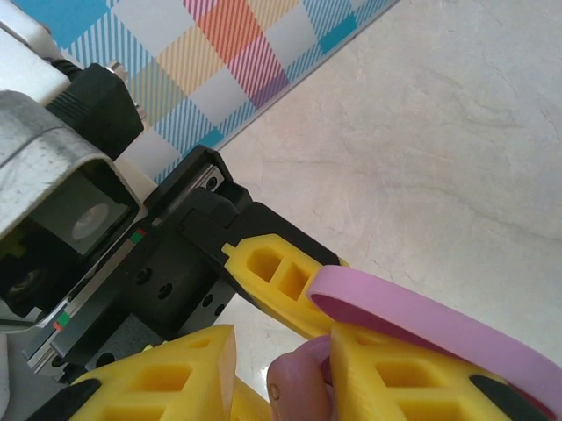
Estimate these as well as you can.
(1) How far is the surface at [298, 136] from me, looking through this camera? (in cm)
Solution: 55.6 centimetres
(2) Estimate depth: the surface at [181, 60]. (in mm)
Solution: 570 millimetres
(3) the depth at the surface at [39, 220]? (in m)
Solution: 0.075 metres
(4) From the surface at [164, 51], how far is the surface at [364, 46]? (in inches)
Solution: 13.1 inches
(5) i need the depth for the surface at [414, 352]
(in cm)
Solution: 7.2 centimetres
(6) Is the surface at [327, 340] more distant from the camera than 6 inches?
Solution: nope
